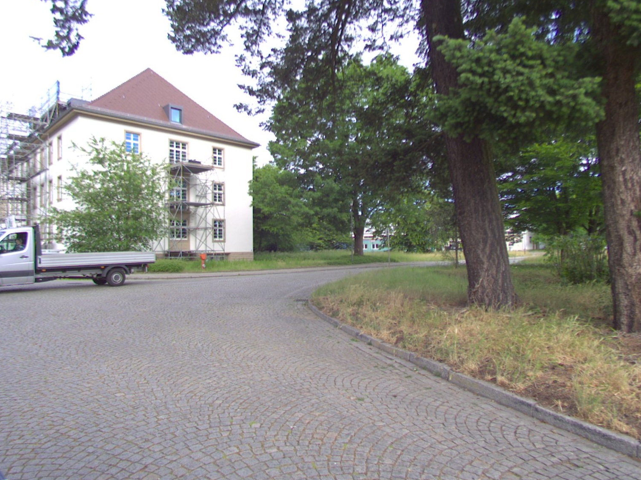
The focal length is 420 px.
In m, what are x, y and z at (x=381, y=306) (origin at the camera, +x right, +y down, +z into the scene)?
(1.16, 1.25, 8.23)

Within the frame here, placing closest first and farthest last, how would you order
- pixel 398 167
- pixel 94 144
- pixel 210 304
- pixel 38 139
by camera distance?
pixel 398 167 → pixel 210 304 → pixel 94 144 → pixel 38 139

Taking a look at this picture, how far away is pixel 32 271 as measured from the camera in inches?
571

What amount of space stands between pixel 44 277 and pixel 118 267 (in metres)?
2.60

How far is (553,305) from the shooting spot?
6.93 metres

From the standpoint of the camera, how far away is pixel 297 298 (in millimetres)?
14073

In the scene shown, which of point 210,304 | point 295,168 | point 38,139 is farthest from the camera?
point 38,139

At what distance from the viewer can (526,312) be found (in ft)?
20.9

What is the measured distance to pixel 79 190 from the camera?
28.0 metres

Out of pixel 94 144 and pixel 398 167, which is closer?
pixel 398 167

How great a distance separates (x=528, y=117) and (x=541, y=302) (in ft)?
12.0

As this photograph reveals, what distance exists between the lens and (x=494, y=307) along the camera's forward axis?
21.8 feet

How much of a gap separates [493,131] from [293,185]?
29600 millimetres

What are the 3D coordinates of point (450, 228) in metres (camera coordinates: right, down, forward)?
(7.00, -0.59, 23.24)

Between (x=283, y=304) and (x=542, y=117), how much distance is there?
875cm

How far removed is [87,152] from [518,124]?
3449 cm

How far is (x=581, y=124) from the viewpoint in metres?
5.35

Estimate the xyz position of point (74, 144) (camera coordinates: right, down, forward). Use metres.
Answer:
(-19.47, -7.35, 32.53)

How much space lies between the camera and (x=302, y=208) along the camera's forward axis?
30.9m

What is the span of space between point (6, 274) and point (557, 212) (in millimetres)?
24430

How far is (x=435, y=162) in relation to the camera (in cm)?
851

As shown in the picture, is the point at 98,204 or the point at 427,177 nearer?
the point at 427,177
